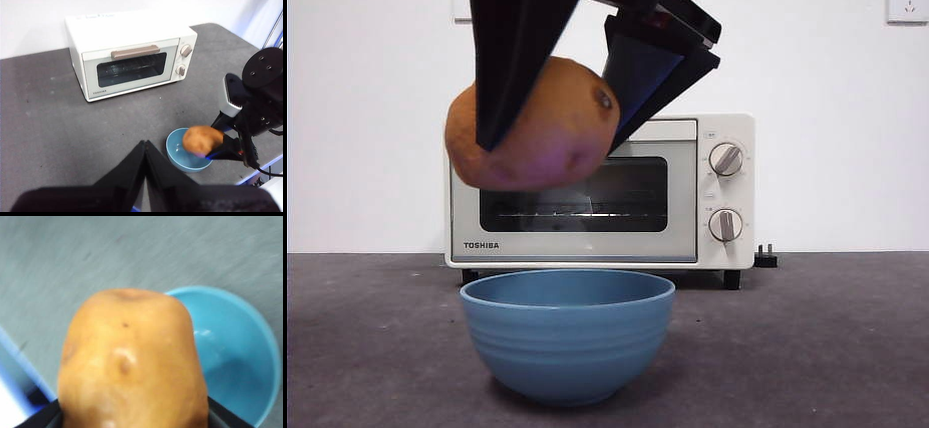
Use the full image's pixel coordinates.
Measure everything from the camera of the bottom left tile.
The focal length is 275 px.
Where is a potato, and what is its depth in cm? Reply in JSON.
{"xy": [131, 391], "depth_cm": 8.6}
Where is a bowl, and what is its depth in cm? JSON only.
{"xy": [240, 358], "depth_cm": 23.9}
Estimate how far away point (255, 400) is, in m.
0.217
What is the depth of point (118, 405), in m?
0.085
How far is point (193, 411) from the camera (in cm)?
9.3
